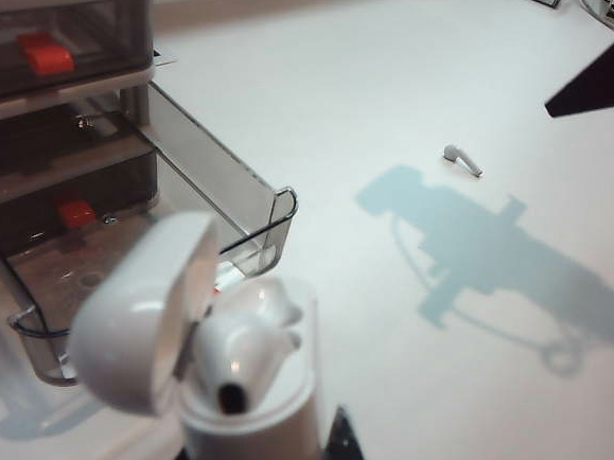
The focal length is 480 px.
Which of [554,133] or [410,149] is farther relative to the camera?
[554,133]

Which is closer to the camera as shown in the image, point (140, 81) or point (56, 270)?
point (140, 81)

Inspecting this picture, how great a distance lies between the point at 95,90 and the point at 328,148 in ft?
0.740

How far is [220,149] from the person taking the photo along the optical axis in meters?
0.261

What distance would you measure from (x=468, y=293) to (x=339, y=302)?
3.95 inches

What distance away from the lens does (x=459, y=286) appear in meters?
0.351

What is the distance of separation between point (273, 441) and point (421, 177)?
398 mm

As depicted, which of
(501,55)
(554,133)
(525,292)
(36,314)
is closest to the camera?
(36,314)

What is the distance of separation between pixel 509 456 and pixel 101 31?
0.313 meters

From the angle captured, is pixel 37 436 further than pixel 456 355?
No

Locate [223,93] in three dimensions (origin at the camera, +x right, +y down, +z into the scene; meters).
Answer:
(-0.081, -0.133, 0.475)

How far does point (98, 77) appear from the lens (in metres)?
0.259

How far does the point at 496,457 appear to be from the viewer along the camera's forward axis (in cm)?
26.4

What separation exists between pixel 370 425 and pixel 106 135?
23.3 cm

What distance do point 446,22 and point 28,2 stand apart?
2.201 feet

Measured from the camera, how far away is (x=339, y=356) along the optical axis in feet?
0.955

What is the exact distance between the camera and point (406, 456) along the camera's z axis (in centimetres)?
25.5

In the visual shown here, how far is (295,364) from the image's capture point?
7.0cm

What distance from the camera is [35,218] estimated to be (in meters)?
0.286

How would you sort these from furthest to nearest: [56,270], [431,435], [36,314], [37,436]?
[56,270] > [431,435] > [37,436] > [36,314]

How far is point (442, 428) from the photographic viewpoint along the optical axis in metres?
0.270

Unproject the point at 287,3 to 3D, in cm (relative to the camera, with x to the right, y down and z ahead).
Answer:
(-2.6, -31.1, 66.8)

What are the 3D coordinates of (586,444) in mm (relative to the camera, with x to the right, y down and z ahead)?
(166, 127, 279)
